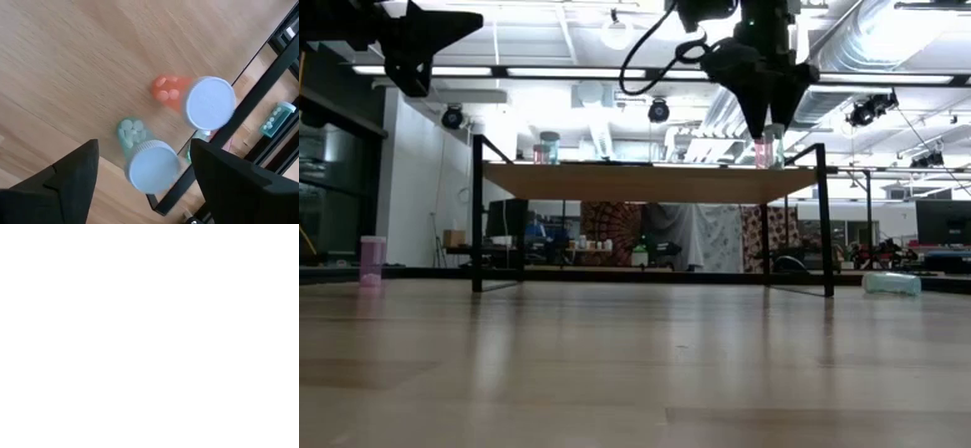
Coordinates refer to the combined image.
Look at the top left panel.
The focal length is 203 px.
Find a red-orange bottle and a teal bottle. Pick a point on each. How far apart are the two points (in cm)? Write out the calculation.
Red-orange bottle: at (199, 100), depth ~ 9.1 cm
Teal bottle: at (140, 152), depth ~ 9.2 cm
Difference in the image plane ~ 3.6 cm
Depth difference = 9.2 - 9.1 = 0.1 cm
Total distance = sqrt(difference in the image plane**2 + depth difference**2) = sqrt(3.6**2 + 0.1**2) = 3.6 cm
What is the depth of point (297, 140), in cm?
37.6
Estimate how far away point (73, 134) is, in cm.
14.6
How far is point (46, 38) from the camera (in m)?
0.13
